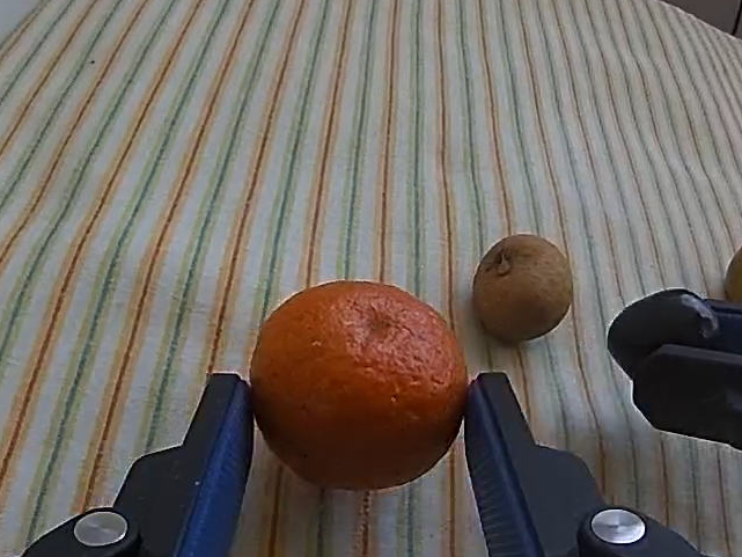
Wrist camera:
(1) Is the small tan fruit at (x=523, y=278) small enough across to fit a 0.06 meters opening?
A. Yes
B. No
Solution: A
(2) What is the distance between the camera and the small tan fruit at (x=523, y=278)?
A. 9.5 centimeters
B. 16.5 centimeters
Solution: B
